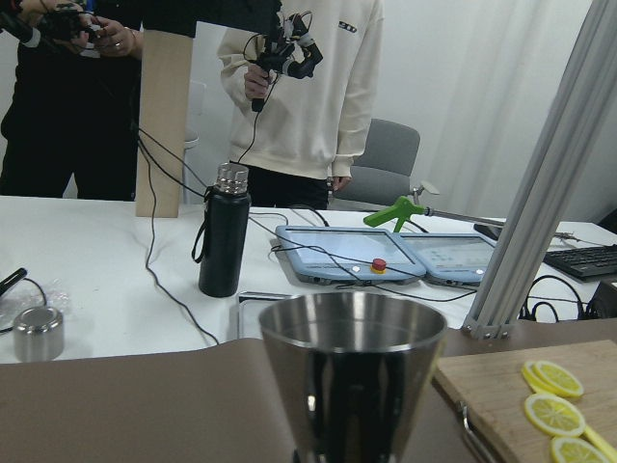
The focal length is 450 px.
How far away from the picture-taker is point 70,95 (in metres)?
1.277

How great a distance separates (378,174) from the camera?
2.326 m

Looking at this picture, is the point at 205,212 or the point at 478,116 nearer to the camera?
the point at 205,212

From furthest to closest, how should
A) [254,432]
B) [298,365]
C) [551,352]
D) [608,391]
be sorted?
[551,352] > [608,391] > [254,432] > [298,365]

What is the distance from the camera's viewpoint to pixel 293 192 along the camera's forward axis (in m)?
1.465

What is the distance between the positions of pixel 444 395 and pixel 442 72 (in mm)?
2538

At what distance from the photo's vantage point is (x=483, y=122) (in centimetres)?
253.5

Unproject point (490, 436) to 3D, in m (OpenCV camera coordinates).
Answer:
(0.182, 0.203, 0.449)

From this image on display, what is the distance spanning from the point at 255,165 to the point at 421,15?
1.666 m

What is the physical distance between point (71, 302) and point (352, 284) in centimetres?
49.9

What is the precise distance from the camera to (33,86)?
1.252 metres

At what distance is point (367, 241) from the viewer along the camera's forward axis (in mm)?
1064

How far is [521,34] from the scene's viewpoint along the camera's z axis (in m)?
2.355

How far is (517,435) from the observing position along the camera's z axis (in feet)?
1.466

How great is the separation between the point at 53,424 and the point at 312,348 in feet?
1.007

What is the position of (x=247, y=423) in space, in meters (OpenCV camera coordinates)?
(-0.057, 0.176, 0.416)

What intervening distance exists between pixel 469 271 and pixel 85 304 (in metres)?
0.784

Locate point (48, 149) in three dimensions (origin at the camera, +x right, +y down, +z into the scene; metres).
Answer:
(-0.764, -0.249, 1.312)

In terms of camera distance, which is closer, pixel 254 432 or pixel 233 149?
pixel 254 432

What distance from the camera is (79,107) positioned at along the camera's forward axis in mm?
1296

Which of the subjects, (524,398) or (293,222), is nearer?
(524,398)

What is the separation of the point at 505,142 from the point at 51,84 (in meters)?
2.213

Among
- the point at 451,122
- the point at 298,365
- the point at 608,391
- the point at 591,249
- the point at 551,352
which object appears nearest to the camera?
the point at 298,365
